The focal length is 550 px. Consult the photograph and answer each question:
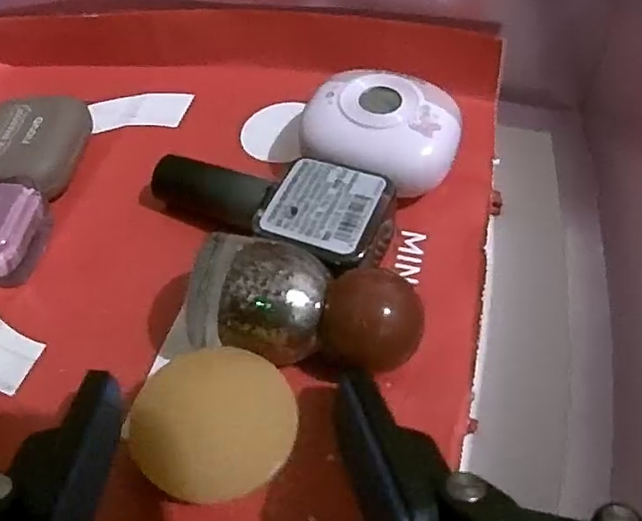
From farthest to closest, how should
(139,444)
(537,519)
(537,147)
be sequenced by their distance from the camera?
(537,147) > (139,444) > (537,519)

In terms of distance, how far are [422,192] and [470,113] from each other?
5.2 centimetres

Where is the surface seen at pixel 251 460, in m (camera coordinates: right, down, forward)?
(-0.013, 0.041, 0.107)

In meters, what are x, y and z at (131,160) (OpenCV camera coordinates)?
(-0.070, -0.038, 0.193)

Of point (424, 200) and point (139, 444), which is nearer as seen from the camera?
point (139, 444)

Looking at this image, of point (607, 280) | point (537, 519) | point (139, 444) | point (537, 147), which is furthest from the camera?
point (537, 147)

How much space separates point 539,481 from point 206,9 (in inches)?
8.02

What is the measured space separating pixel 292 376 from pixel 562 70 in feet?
0.510

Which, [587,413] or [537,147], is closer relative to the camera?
[587,413]

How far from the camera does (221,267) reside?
0.422 ft

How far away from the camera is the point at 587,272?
16.0 centimetres

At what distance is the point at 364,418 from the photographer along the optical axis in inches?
3.91

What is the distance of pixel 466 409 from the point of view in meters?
0.131

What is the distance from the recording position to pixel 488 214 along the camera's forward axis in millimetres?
169

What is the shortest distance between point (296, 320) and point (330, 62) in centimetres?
12.4

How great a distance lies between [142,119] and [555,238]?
16.1 centimetres

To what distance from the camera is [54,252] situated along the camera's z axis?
0.548 ft

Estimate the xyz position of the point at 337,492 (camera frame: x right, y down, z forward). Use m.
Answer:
(0.005, 0.053, 0.119)

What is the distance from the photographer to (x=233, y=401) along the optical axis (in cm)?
11.5

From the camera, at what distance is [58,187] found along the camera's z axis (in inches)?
6.73

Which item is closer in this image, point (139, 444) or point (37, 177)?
point (139, 444)

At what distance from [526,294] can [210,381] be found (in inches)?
3.81

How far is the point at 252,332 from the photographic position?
0.125 meters
